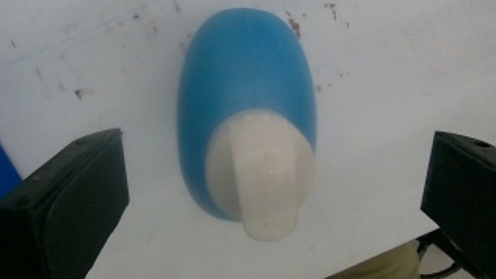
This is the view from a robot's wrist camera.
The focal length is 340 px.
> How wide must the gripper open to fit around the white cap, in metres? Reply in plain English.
The white cap has a width of 0.033 m.
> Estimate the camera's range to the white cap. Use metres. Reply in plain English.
Along the camera's viewing axis, the white cap is 0.093 m out.
